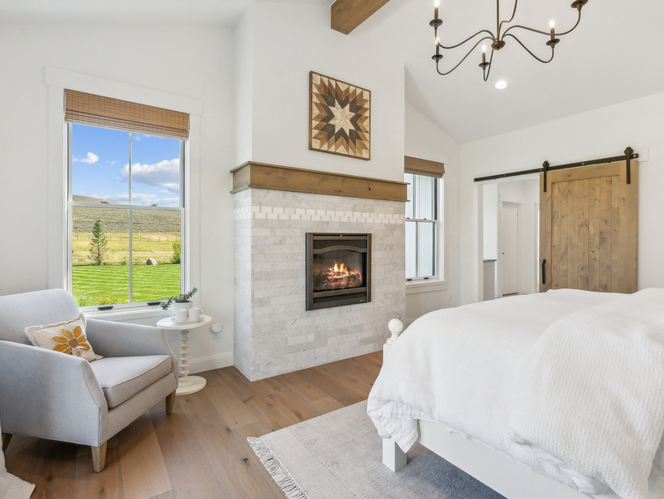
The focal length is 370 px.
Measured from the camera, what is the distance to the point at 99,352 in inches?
93.1

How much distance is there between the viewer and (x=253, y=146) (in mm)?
2972

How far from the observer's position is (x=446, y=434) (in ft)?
5.17

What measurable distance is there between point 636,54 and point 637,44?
0.12m

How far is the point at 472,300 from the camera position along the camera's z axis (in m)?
5.10

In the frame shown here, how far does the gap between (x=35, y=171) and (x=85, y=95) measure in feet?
2.11

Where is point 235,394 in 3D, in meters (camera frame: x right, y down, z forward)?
(-0.71, 1.07, 2.76)

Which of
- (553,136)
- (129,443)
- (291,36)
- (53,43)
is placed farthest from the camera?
(553,136)

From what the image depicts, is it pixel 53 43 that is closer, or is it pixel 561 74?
pixel 53 43

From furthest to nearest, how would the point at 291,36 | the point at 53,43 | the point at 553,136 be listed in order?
the point at 553,136 > the point at 291,36 > the point at 53,43

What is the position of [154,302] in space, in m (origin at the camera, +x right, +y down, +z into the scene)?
(-1.47, 0.43, 3.07)

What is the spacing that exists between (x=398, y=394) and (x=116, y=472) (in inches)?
57.0

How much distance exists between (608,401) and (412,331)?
30.7 inches

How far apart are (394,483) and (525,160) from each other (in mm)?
4135

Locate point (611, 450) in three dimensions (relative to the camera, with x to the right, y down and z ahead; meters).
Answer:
(0.72, 0.52, 0.95)

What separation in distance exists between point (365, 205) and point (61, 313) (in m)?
2.53

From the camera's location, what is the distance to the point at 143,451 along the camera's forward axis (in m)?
2.02

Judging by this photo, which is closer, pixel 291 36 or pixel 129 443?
pixel 129 443

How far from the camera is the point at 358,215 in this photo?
140 inches

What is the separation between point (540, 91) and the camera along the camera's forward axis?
3.86 meters

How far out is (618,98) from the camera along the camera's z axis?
3.67m

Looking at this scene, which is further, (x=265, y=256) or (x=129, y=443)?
(x=265, y=256)

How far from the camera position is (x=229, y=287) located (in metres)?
3.32
